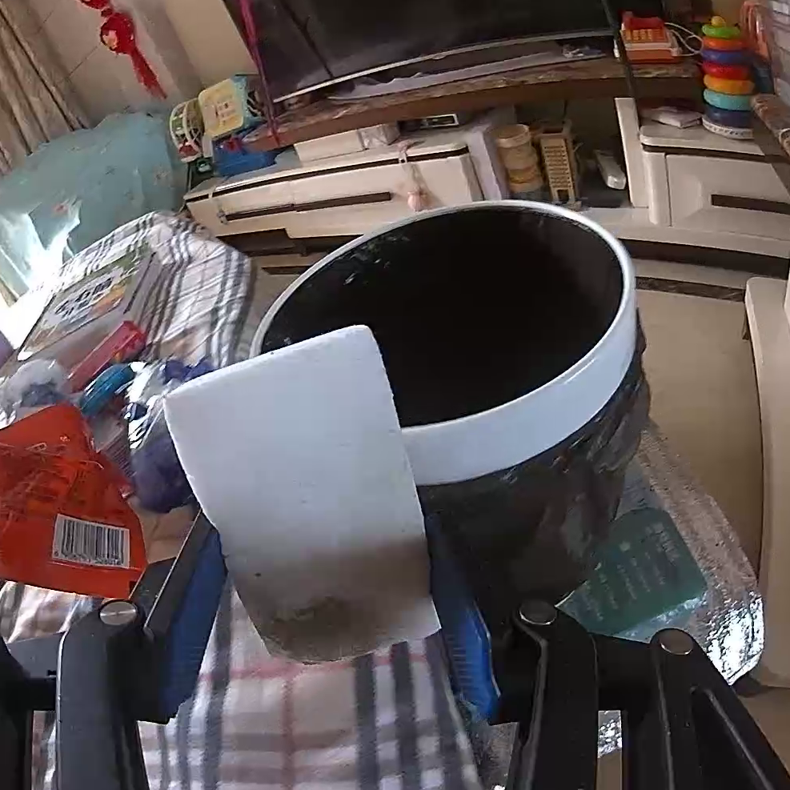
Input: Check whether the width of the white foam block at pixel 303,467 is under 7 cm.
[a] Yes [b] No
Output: a
